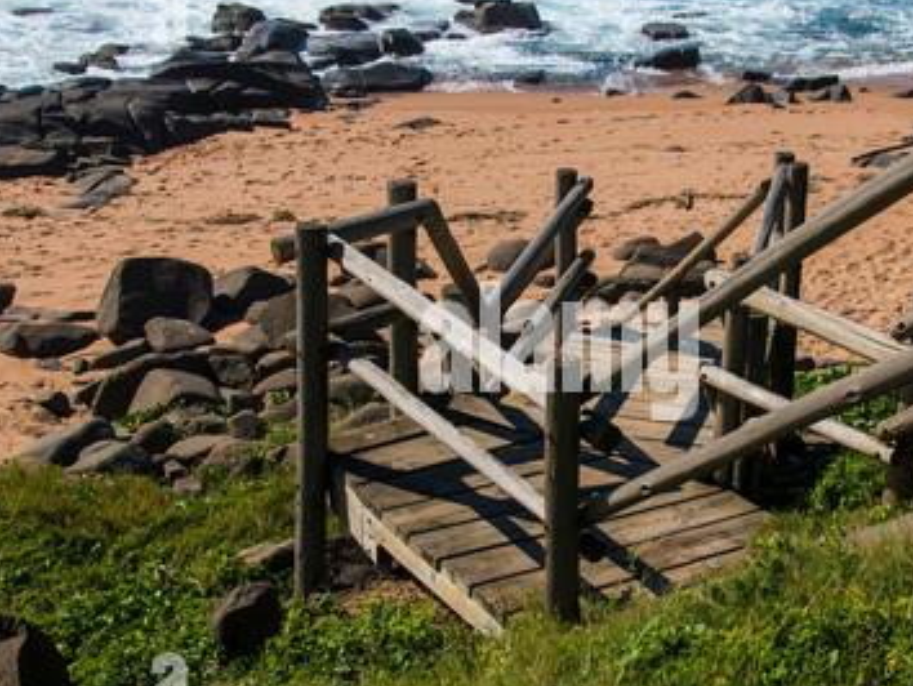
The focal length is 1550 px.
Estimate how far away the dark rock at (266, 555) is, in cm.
870.3
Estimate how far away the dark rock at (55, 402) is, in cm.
1316.4
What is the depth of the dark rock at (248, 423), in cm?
1146.1
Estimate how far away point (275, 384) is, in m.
12.750
